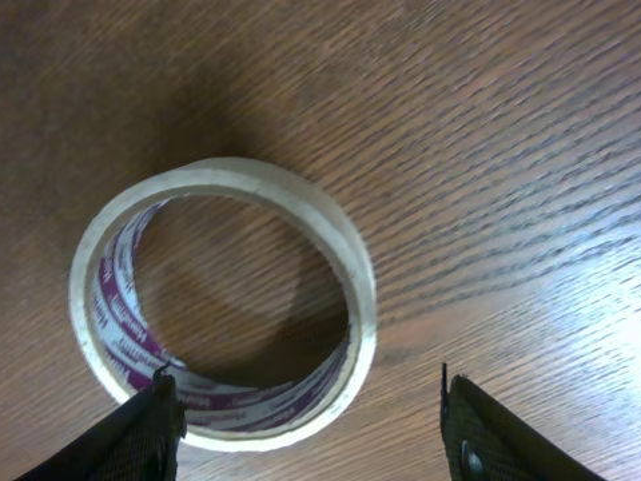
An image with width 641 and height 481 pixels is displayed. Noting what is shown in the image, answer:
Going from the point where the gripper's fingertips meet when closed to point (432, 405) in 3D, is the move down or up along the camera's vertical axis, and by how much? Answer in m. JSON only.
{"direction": "down", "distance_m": 0.024}

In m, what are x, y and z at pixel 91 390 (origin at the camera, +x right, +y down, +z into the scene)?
(-0.090, 0.059, 0.167)

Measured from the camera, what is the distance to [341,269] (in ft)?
0.382

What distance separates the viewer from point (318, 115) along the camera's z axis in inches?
5.06

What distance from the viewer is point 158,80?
12.9 cm

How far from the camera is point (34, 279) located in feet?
0.507

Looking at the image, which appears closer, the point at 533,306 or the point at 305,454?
the point at 533,306

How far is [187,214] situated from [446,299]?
8.9 cm

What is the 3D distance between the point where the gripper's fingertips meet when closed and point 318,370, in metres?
0.057

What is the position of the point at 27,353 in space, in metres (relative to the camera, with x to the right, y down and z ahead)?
(-0.114, 0.044, 0.165)

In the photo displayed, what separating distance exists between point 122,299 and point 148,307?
12 millimetres

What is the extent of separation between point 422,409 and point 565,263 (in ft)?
0.229

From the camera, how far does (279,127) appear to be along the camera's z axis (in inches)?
5.14

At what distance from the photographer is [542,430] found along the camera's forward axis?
0.505 feet

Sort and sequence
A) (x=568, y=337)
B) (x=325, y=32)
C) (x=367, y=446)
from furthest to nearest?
(x=367, y=446), (x=568, y=337), (x=325, y=32)

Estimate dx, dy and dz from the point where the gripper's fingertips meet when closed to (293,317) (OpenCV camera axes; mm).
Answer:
(-8, -8, 54)

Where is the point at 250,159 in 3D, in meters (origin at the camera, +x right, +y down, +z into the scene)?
(-0.021, -0.025, 0.132)

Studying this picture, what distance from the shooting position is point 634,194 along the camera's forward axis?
5.01 inches

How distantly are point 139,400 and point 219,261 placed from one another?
7.1 centimetres

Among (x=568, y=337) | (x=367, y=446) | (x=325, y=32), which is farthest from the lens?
(x=367, y=446)

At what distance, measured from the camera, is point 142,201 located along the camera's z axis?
0.117m

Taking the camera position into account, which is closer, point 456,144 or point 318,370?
point 456,144

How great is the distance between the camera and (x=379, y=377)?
0.504ft

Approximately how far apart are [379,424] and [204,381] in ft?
0.217

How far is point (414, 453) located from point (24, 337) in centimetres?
15.4

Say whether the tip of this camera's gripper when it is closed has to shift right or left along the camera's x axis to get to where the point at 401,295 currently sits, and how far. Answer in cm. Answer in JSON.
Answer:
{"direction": "right", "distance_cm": 2.8}
